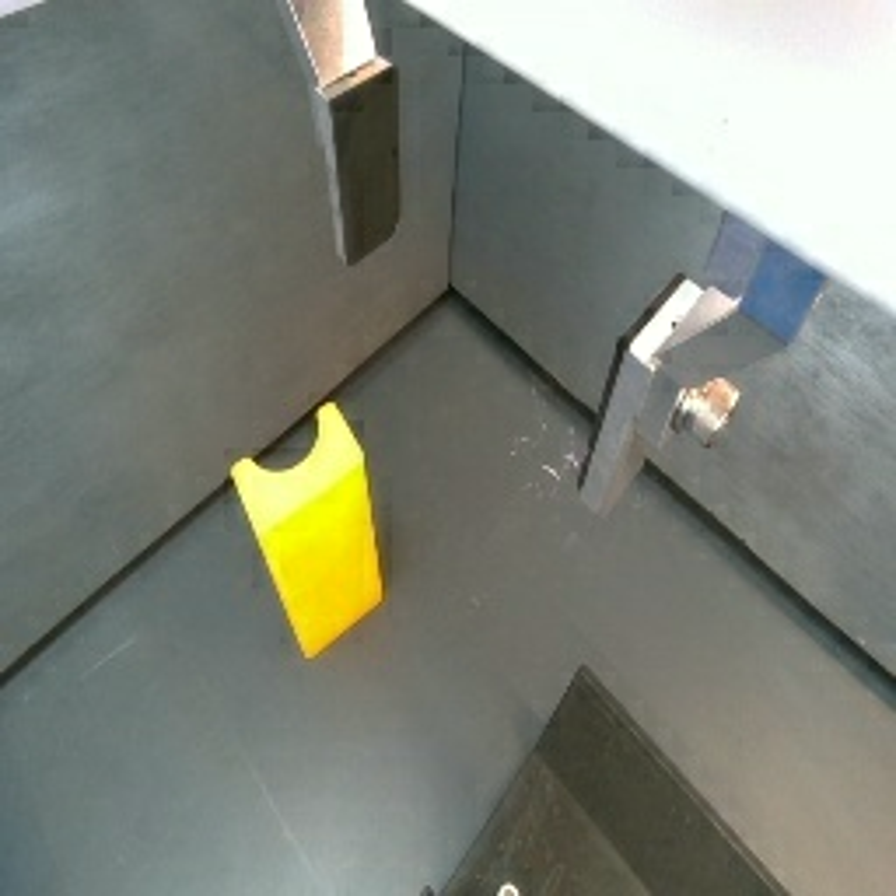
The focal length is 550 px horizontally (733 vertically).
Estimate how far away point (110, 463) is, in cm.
29.9
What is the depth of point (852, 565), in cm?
28.4
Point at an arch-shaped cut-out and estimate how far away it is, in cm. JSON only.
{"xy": [313, 519], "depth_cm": 22.4}
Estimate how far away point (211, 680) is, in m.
0.285
